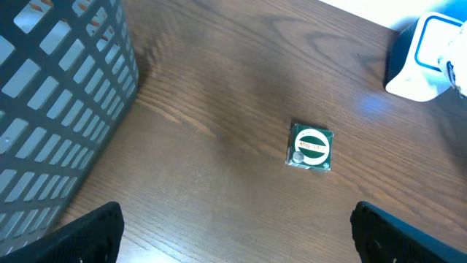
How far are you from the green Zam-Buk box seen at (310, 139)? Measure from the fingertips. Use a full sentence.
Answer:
The gap between the jaw tips and the green Zam-Buk box is about 29.6 cm.
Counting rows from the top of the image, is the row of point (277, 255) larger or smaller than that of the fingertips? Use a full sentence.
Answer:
The row number is larger for point (277, 255).
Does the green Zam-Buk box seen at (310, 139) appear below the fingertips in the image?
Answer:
No.
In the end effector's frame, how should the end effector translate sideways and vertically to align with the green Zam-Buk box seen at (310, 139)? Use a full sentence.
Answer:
The alignment correction needed for the green Zam-Buk box seen at (310, 139) in the gripper's own frame is 11.6 cm to the right and 10.0 cm down.
